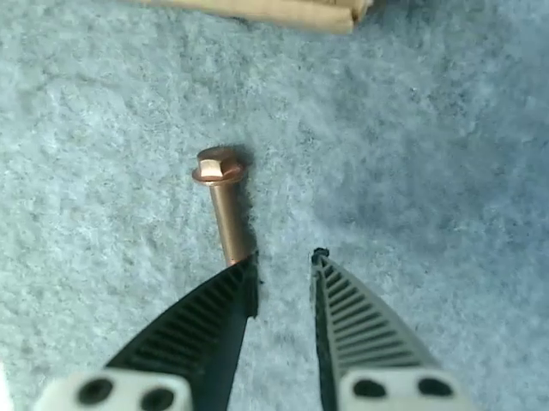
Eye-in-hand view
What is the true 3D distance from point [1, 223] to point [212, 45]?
0.121 m
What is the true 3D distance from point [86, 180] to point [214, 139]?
0.056 m
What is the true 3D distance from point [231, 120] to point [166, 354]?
0.088 m
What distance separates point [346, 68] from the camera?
0.135 m
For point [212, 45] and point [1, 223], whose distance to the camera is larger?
Point [1, 223]
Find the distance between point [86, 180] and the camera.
0.158 m
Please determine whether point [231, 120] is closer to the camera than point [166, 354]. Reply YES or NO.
NO
